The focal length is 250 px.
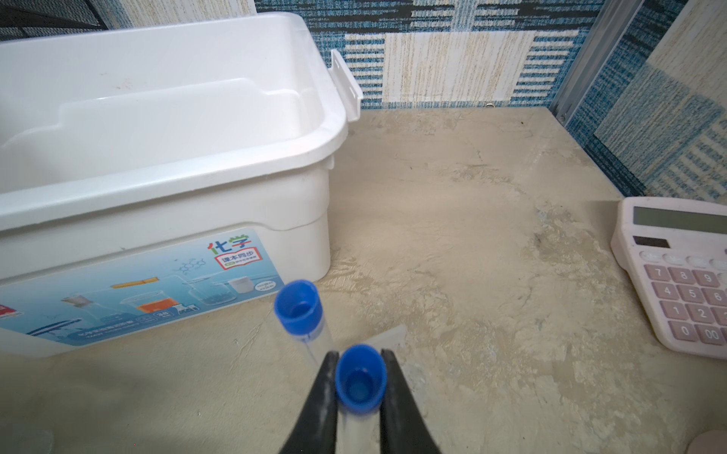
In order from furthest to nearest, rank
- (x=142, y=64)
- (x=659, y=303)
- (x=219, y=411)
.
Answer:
(x=142, y=64) > (x=659, y=303) > (x=219, y=411)

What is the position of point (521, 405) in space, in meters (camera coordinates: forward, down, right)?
(0.206, 0.137, 0.130)

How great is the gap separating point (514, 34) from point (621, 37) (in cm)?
15.7

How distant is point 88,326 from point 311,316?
0.234m

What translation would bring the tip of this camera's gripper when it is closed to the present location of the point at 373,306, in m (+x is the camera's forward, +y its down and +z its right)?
(0.162, 0.027, 0.015)

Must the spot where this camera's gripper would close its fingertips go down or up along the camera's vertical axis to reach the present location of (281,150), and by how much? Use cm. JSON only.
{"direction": "up", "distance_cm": 8.4}

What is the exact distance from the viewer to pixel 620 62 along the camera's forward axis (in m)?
0.408

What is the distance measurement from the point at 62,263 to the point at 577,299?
0.409 m

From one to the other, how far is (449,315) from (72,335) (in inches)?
12.65

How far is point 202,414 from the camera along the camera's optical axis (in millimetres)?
206

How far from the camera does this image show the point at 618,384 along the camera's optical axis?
0.214 m

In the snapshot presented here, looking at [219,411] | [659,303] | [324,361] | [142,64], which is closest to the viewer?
[324,361]

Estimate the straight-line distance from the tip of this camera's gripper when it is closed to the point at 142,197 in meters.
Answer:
0.119

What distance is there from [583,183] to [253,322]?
1.484 feet

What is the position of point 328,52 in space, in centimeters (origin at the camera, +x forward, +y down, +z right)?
(45.6, -28.7, -5.5)

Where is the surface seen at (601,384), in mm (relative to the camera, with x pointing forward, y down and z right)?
(214, 126, 202)

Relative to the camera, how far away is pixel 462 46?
1.469 ft

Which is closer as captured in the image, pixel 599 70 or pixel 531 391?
pixel 531 391

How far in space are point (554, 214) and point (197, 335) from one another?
0.424 meters

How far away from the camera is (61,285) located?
0.160m

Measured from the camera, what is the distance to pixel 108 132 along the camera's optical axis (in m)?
0.285

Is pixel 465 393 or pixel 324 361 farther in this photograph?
pixel 465 393

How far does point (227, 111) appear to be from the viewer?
305 millimetres

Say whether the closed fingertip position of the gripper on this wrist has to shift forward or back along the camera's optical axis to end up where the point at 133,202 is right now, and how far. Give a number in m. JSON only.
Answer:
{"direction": "forward", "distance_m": 0.024}

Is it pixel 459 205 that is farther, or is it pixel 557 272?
pixel 459 205

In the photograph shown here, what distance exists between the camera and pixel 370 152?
0.406 meters

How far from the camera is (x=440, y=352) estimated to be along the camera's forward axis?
0.230 m
